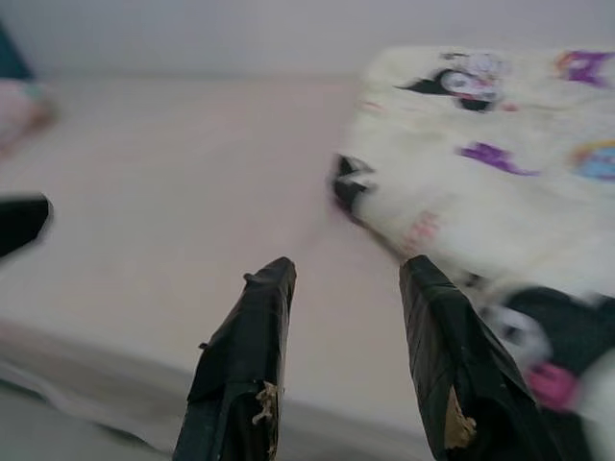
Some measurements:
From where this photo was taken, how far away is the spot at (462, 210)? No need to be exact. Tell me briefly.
The range from the camera to the spot at (462, 210) is 0.43 m.
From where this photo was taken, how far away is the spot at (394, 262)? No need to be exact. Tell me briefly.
The range from the camera to the spot at (394, 262) is 0.54 m.
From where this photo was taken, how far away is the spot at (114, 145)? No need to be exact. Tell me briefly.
The range from the camera to the spot at (114, 145) is 0.90 m.
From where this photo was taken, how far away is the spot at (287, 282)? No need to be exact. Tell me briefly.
The range from the camera to the spot at (287, 282) is 0.09 m.
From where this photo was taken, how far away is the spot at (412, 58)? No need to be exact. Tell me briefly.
The range from the camera to the spot at (412, 58) is 0.88 m.
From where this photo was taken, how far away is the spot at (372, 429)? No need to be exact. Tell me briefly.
The range from the camera to the spot at (372, 429) is 0.41 m.
